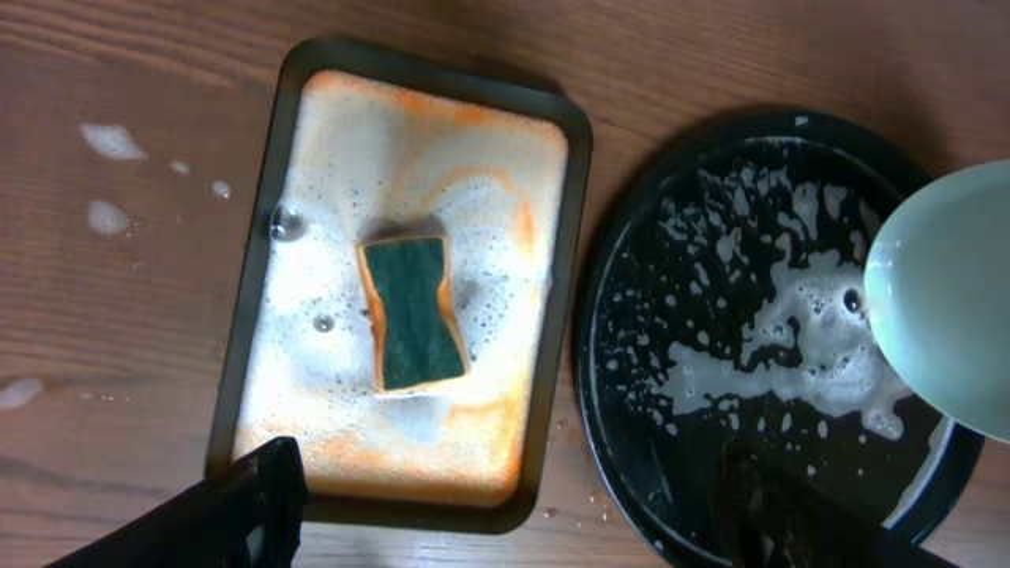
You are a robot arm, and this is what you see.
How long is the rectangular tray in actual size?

11in.

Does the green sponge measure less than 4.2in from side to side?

Yes.

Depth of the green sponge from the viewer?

12in.

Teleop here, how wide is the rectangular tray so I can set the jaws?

8in.

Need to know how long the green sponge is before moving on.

4in.

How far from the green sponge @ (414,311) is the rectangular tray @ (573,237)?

5in.

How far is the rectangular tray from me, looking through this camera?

14in.

